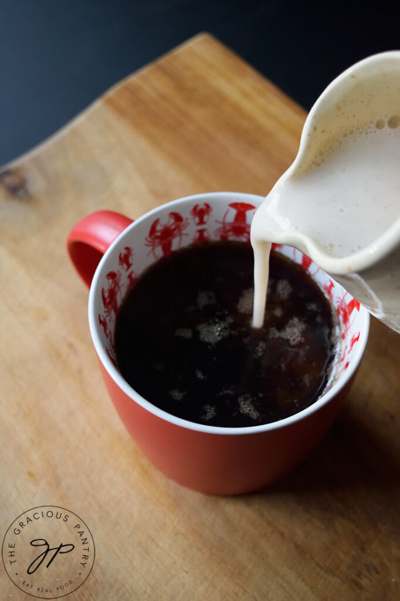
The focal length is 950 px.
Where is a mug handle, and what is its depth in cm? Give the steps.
Pixel: (94, 240)
Edges: (75, 268), (114, 210)
Size in pixels = sqrt((114 - 75)^2 + (268 - 210)^2) = 70 px
True size ≈ 2.4 cm
Distance = focal length * true size / size in pixels = 950 * 2.4 / 70 = 32.6 cm
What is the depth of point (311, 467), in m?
0.330
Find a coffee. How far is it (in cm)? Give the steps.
Pixel: (221, 339)
Edges: (117, 321), (334, 353)
Size in pixels = sqrt((334 - 117)^2 + (353 - 321)^2) = 219 px
True size ≈ 7.8 cm
Distance = focal length * true size / size in pixels = 950 * 7.8 / 219 = 33.8 cm
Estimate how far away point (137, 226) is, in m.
0.324
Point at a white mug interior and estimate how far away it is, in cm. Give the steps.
Pixel: (179, 235)
Edges: (107, 250), (365, 346)
Size in pixels = sqrt((365 - 107)^2 + (346 - 250)^2) = 275 px
True size ≈ 9.6 cm
Distance = focal length * true size / size in pixels = 950 * 9.6 / 275 = 33.2 cm
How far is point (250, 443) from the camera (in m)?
0.281
